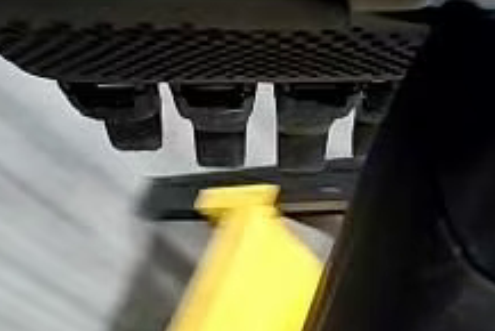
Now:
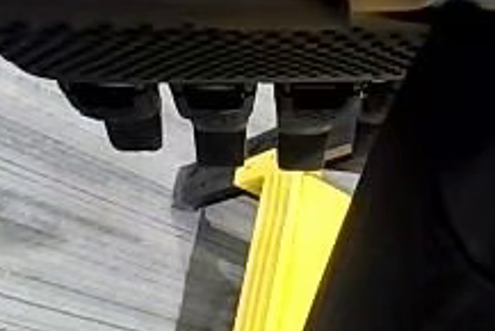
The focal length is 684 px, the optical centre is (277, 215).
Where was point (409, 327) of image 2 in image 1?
on the gripper
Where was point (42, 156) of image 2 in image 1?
[23, 127]
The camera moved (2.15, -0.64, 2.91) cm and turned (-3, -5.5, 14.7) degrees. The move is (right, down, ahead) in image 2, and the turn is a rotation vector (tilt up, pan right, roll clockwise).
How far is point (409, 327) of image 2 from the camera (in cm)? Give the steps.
Match in image 1: it moves with the camera, so can't triangulate
Depth: about 6.2 cm
